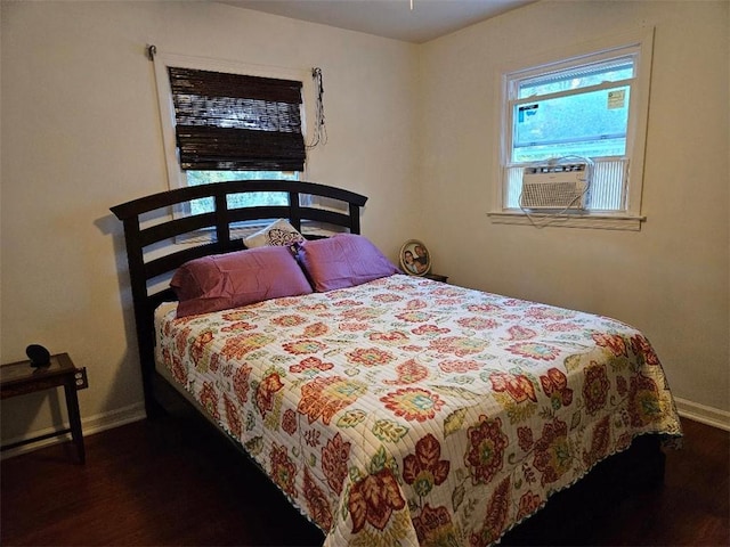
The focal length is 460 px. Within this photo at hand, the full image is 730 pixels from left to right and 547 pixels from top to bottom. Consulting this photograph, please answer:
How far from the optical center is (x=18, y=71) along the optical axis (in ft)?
7.50

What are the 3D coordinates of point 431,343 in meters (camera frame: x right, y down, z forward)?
(0.27, 0.28, 1.87)

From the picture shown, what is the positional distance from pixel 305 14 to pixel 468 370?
103 inches

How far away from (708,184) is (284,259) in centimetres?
231

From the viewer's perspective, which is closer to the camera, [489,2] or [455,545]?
[455,545]

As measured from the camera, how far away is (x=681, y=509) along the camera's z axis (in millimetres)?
1875

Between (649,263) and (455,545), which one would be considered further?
(649,263)

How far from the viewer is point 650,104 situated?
2539 mm

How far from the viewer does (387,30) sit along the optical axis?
343cm

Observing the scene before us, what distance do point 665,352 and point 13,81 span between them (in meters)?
3.76

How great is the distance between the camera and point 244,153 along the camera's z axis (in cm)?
301

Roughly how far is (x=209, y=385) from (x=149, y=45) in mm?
1977

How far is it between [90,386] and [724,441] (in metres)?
3.43

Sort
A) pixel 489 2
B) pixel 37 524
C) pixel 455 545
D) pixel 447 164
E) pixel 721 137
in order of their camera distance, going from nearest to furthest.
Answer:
pixel 455 545
pixel 37 524
pixel 721 137
pixel 489 2
pixel 447 164

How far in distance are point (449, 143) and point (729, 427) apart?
8.42 feet

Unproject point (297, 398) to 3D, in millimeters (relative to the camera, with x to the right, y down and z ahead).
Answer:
(-216, 397, 1472)

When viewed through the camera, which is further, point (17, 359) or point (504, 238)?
point (504, 238)

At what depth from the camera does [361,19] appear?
10.5 feet

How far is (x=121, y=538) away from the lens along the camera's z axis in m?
1.83

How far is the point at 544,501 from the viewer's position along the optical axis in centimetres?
153

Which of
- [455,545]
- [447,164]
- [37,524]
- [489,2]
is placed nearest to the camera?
[455,545]

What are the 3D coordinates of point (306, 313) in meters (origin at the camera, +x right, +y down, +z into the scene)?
(-0.30, 0.20, 2.34)

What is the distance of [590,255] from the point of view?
2922 mm
